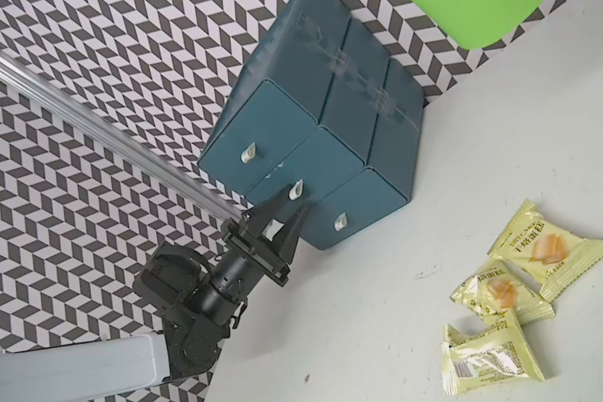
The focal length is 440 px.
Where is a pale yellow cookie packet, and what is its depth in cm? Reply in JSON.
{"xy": [554, 254], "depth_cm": 32.2}
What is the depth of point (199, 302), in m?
0.562
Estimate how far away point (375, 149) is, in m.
0.528
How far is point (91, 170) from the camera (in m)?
0.895
